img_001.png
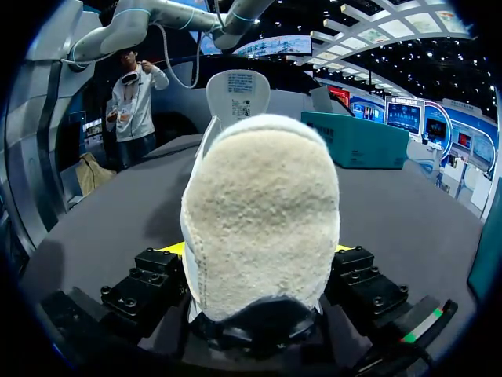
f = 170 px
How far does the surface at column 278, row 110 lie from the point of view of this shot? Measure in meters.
Roughly 2.415 m.
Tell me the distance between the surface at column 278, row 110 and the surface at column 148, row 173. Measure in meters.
Roughly 2.418 m.
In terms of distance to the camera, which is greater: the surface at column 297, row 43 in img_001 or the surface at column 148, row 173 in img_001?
The surface at column 297, row 43 in img_001.
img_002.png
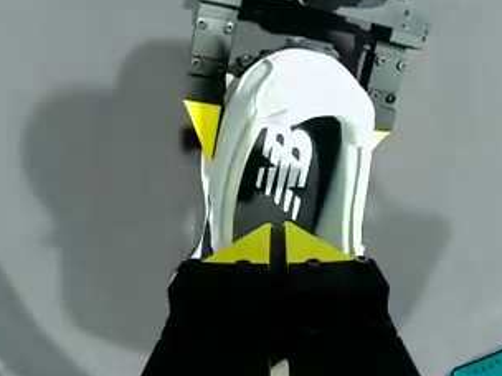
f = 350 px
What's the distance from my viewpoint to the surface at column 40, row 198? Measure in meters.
Roughly 0.240 m.
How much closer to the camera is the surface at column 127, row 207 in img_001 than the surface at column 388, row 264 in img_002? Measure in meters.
0.073 m.
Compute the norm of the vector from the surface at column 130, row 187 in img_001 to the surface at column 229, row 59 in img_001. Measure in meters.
Roughly 2.673 m.
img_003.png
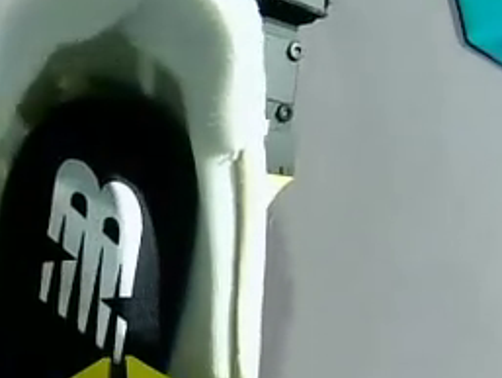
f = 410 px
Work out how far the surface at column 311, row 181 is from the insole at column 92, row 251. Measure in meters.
Roughly 0.113 m.
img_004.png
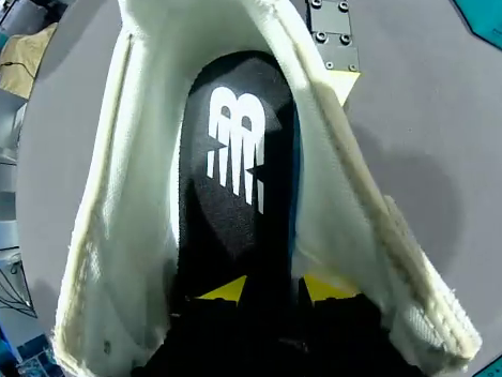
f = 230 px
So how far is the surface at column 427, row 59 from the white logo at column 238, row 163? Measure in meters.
Roughly 0.181 m.
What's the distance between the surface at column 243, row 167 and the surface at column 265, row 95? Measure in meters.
Roughly 0.037 m.
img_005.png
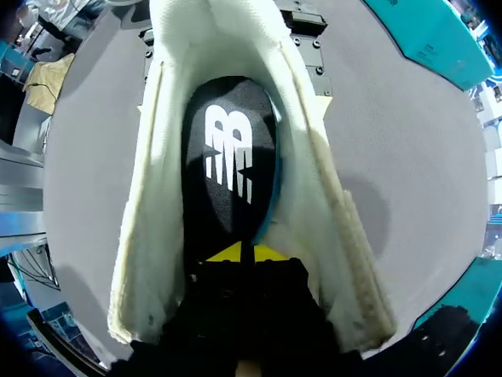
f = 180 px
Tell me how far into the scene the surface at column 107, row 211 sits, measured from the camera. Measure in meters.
Roughly 0.145 m.
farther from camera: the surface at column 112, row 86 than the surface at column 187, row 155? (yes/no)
Yes.
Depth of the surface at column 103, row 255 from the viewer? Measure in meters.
Roughly 0.144 m.
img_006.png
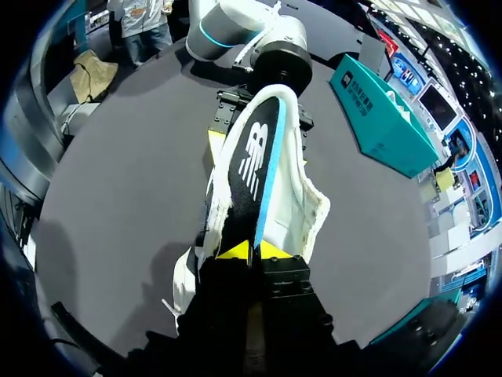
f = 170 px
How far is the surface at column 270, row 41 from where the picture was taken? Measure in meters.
Roughly 0.191 m.
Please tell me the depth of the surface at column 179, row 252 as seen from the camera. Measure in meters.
Roughly 0.157 m.
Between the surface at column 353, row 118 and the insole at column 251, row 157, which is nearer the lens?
The insole at column 251, row 157.
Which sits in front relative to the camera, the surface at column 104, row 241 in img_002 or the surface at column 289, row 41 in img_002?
The surface at column 289, row 41 in img_002.
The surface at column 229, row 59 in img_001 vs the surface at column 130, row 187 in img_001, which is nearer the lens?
The surface at column 130, row 187 in img_001.
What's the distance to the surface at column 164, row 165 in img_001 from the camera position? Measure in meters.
Roughly 0.396 m.
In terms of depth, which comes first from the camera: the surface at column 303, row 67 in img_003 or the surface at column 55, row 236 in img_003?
The surface at column 55, row 236 in img_003.
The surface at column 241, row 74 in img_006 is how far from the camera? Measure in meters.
Roughly 0.357 m.
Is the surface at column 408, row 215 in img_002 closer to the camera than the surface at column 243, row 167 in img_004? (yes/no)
No.
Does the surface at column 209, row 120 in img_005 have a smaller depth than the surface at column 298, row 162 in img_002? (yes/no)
Yes.
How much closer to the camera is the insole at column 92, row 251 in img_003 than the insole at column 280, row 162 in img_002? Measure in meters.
0.091 m.
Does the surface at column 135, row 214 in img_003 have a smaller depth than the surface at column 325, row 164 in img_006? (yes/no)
Yes.
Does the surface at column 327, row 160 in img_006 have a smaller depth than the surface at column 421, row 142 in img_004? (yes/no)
No.
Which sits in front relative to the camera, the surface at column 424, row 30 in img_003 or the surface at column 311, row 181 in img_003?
The surface at column 311, row 181 in img_003.
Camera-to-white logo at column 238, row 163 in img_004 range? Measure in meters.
Roughly 0.105 m.
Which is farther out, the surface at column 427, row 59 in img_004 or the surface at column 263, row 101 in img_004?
The surface at column 427, row 59 in img_004.
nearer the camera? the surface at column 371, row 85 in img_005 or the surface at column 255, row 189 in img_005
The surface at column 255, row 189 in img_005.
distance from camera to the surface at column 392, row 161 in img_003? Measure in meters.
Roughly 0.220 m.
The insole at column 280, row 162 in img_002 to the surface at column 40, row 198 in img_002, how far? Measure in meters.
Roughly 0.187 m.
